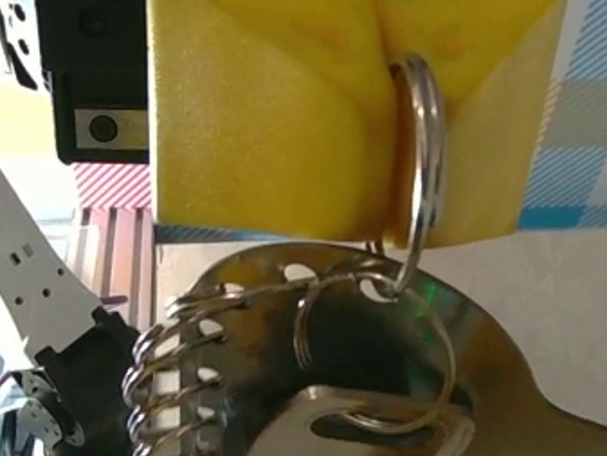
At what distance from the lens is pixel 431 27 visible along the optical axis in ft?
0.244

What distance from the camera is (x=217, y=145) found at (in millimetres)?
79

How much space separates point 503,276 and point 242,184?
2.373 feet

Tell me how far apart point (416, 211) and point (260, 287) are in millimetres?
23

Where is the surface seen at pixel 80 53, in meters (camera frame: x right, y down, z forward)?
(-0.043, -0.034, 0.136)

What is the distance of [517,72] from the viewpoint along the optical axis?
76 mm

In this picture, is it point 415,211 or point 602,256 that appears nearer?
point 415,211

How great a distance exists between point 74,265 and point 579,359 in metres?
0.508

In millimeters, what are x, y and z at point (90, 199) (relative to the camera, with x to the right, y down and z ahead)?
(-239, -32, 786)

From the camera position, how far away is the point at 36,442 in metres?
0.563

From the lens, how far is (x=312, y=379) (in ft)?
0.273

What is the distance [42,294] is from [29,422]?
0.325 ft

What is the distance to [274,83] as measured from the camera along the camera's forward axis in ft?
0.232

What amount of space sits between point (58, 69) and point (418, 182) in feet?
0.320

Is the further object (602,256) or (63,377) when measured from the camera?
(602,256)

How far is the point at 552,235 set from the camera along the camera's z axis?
2.711 feet

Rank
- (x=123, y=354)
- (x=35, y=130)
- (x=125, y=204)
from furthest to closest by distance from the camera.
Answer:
(x=125, y=204) > (x=35, y=130) > (x=123, y=354)

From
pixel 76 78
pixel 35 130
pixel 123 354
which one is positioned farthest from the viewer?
pixel 35 130

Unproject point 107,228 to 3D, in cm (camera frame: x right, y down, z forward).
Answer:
(-21.7, 0.0, 77.1)

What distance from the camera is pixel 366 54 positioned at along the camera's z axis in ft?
0.228

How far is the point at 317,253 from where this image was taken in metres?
0.078

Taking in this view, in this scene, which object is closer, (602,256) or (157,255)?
(157,255)
